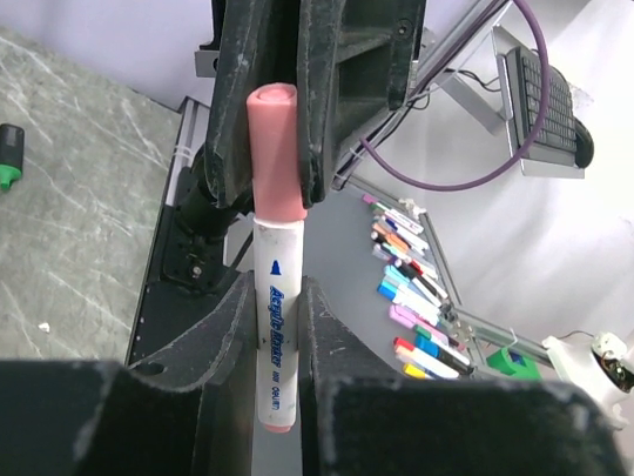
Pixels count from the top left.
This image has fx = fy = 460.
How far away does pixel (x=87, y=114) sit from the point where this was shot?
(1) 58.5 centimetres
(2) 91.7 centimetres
(1)
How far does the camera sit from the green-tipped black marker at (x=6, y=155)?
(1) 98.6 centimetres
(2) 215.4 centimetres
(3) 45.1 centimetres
(3)
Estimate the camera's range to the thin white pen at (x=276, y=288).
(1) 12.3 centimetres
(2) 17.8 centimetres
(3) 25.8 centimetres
(1)
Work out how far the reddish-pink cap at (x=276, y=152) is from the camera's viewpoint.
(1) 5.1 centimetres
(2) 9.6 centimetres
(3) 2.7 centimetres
(2)
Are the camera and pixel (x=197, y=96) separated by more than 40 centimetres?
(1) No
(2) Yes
(2)
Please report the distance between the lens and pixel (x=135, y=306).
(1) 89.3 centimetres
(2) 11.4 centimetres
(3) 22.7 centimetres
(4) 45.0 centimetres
(4)
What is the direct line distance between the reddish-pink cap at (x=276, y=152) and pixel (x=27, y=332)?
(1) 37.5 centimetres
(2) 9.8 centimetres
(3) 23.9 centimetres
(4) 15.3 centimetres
(1)
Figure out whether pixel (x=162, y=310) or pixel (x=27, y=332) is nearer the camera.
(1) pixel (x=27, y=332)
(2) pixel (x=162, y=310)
(1)
